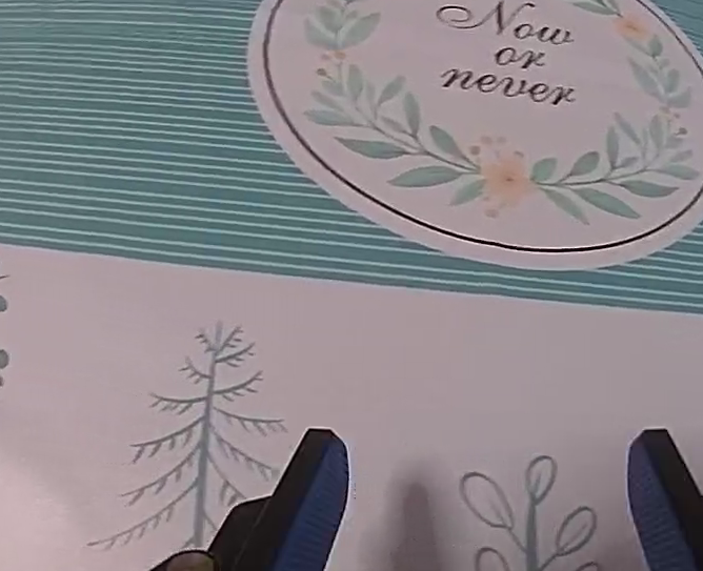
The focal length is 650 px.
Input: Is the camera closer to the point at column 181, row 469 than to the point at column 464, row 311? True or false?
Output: true
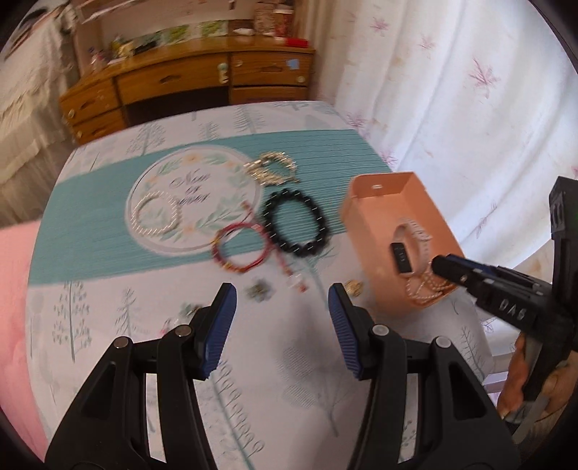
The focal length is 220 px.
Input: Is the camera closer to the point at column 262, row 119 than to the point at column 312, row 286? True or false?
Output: false
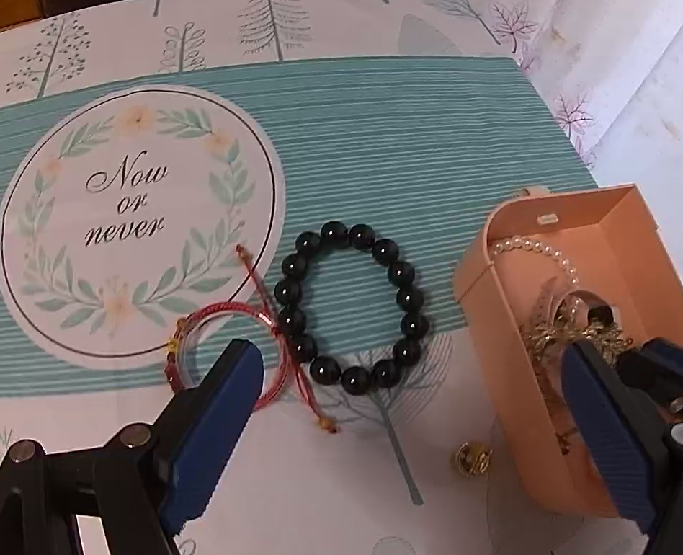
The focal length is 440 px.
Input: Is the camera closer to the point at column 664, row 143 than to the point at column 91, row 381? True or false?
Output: false
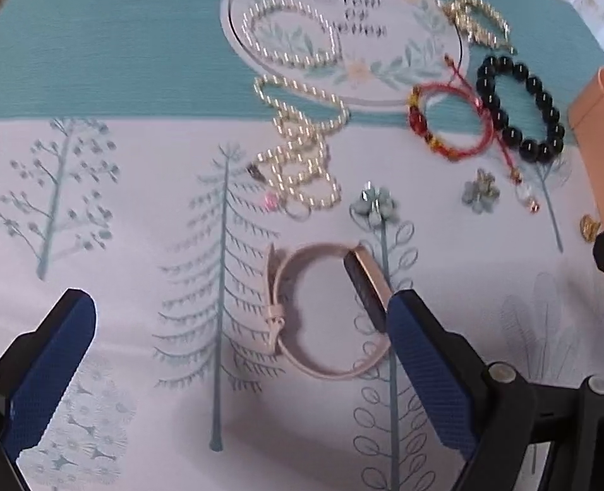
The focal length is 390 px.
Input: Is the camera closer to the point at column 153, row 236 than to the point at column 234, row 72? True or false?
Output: true
